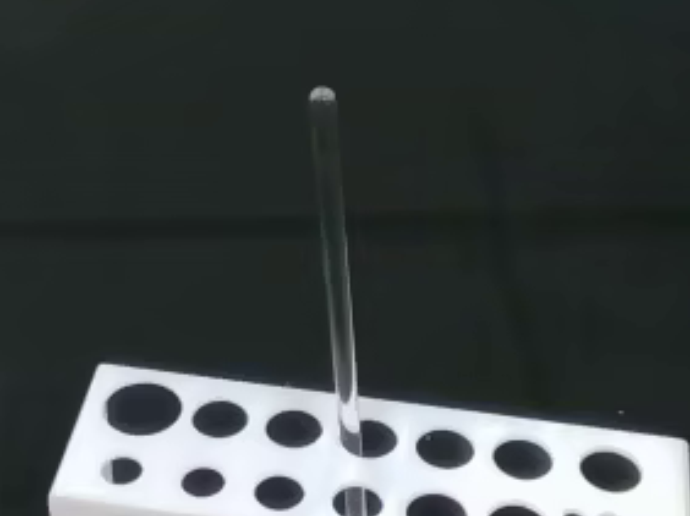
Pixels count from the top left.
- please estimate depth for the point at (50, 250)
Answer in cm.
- about 77.2 cm
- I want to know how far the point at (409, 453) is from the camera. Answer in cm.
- about 55.6 cm
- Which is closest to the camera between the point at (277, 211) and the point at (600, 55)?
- the point at (277, 211)
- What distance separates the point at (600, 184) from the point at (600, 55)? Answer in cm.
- about 13.2 cm
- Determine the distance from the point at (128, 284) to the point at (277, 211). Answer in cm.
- about 9.7 cm
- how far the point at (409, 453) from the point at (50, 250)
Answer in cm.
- about 29.0 cm
